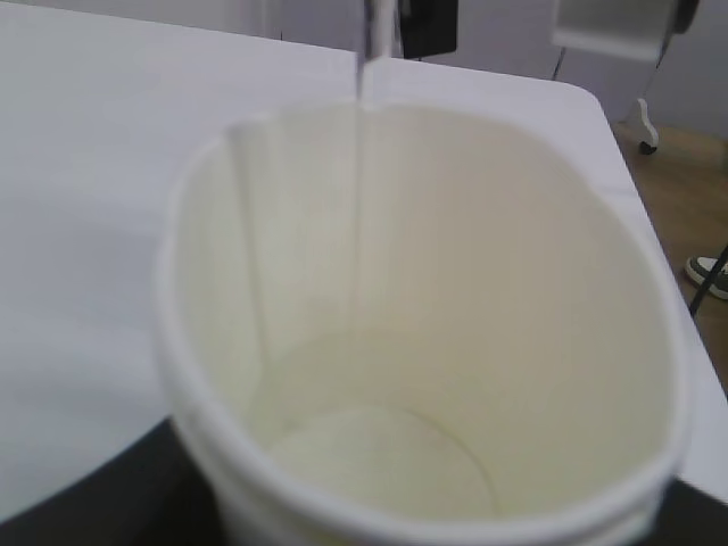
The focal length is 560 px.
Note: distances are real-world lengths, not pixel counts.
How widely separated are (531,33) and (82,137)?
1489mm

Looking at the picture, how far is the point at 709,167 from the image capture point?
1.732 m

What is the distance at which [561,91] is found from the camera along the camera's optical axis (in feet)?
1.503

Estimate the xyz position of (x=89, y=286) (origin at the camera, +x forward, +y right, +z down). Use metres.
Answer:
(0.252, -0.123, 0.014)

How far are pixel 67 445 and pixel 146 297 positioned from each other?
7.3cm

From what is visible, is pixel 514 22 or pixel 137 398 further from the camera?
pixel 514 22

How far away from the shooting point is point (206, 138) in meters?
0.356

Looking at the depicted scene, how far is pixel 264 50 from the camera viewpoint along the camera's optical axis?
46.9 cm

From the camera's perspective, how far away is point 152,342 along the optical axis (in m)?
0.228

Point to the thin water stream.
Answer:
(358, 174)

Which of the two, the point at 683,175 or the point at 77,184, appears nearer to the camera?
the point at 77,184

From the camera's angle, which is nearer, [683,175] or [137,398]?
[137,398]

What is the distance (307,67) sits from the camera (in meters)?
0.453

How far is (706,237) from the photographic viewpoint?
147.3 centimetres

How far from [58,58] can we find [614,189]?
1.314 ft

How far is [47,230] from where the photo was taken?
27.7 cm

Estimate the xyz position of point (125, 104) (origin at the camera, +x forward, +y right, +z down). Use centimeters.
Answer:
(37.7, -15.9, -10.0)

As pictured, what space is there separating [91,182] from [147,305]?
0.103 meters
